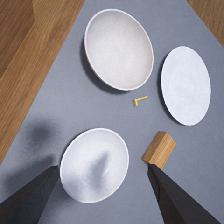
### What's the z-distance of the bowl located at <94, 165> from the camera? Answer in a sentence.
I'd estimate 10.9 in.

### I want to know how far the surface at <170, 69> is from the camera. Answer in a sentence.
It's roughly 15.4 in from the lens.

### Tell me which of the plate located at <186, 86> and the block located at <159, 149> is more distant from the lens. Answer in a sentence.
The plate is the more distant one.

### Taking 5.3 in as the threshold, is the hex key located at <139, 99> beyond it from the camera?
Yep.

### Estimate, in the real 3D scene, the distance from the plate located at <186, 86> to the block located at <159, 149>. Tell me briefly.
Somewhere around 9.6 in.

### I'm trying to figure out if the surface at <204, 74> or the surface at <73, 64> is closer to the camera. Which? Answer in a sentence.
That would be the surface at <73, 64>.

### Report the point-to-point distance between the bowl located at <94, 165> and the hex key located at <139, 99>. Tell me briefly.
approx 7.6 in

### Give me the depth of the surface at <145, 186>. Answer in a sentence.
The surface at <145, 186> sits about 13.6 in away.

